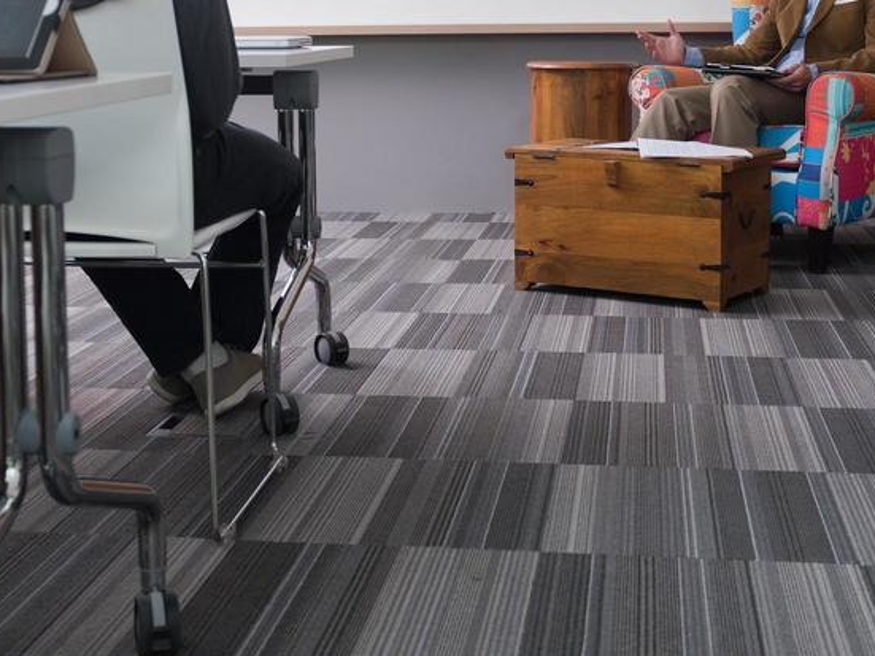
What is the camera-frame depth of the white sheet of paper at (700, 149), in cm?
408.2
